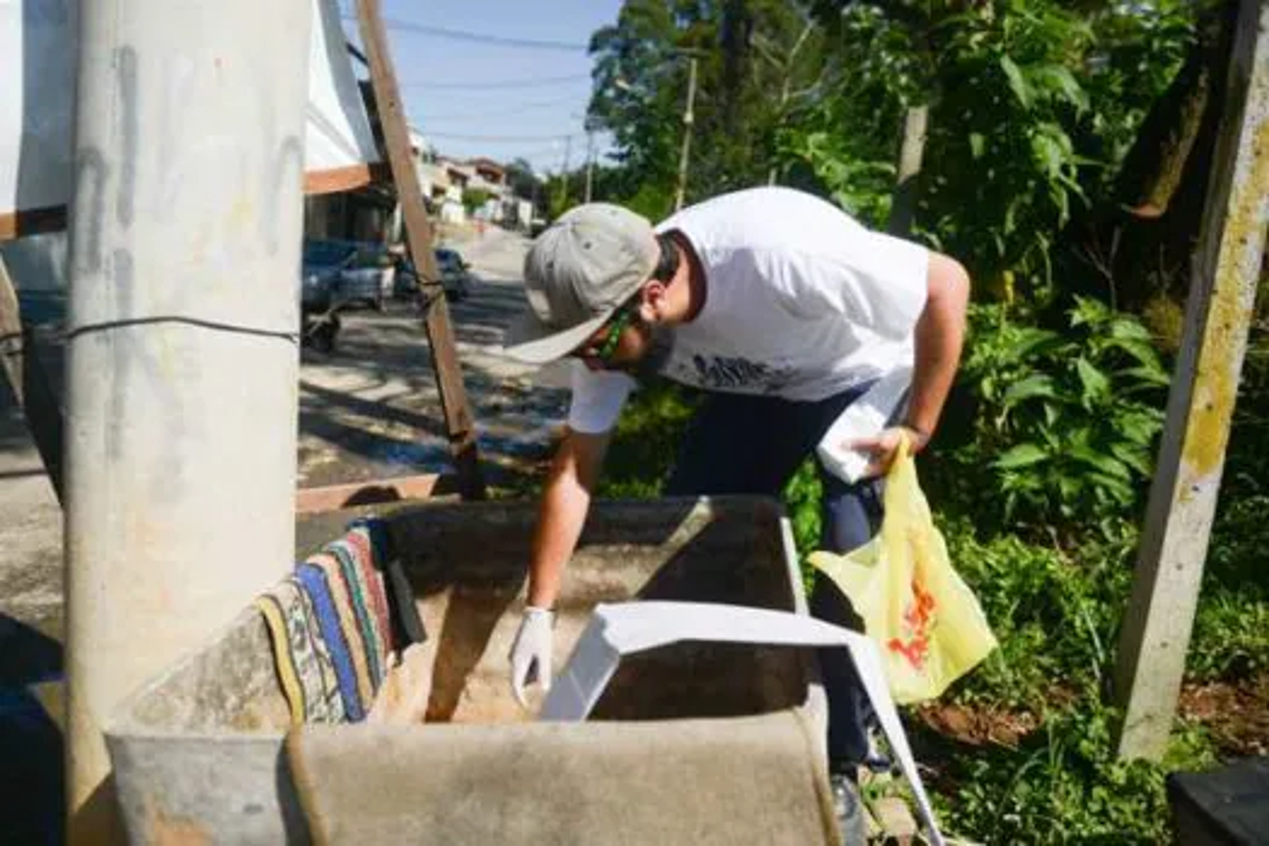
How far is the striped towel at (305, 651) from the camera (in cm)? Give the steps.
Edge pixels: (280, 582), (323, 723)
True size: about 28.3 cm
Apparent size = sqrt((323 - 280)^2 + (723 - 582)^2) = 147 px
Focal length: about 1010 px
Depth = focal length * true size / apparent size = 1010 * 28.3 / 147 = 194.4 cm
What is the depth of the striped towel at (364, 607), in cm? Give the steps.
Edge pixels: (345, 533), (389, 670)
True size: about 32.0 cm
Apparent size = sqrt((389 - 345)^2 + (670 - 533)^2) = 144 px
Depth = focal length * true size / apparent size = 1010 * 32.0 / 144 = 224.4 cm
